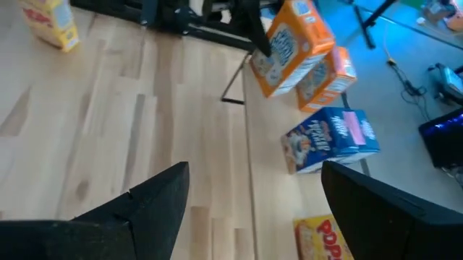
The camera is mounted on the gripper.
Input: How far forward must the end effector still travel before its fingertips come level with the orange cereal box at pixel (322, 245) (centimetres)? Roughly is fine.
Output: ~15 centimetres
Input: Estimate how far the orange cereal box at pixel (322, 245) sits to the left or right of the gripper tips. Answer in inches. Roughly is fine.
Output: Right: 4 inches
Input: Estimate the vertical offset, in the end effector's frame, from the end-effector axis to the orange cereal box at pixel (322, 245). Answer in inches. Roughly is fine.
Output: Down: 8 inches
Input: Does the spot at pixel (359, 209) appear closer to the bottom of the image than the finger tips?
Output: Yes
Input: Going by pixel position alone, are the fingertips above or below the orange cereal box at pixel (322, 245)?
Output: Above
